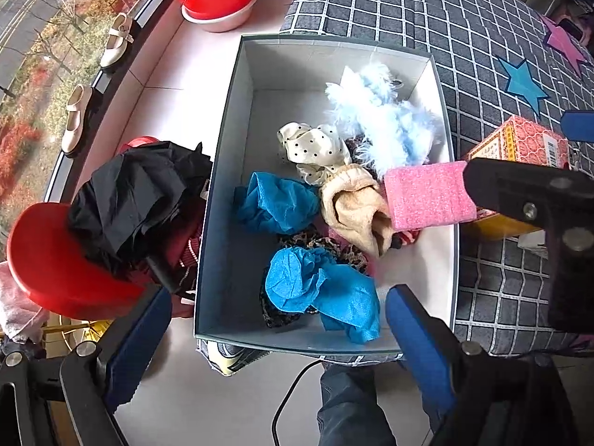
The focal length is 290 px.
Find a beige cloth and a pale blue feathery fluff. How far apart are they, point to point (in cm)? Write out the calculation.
Beige cloth: pixel (355, 203), depth ≈ 24.4 cm
Pale blue feathery fluff: pixel (384, 114), depth ≈ 23.9 cm
Gap across the image ≈ 8.6 cm
Depth gap = 24.4 − 23.9 = 0.5 cm
Total distance = √(gap across the image² + depth gap²) = √(8.6² + 0.5²) = 8.6 cm
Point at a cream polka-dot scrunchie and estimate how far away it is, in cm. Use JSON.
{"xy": [315, 147], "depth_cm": 26.1}
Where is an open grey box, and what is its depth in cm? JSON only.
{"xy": [219, 170], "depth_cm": 23.5}
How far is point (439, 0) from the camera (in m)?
0.373
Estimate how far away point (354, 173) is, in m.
0.251
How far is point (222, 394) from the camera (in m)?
0.789
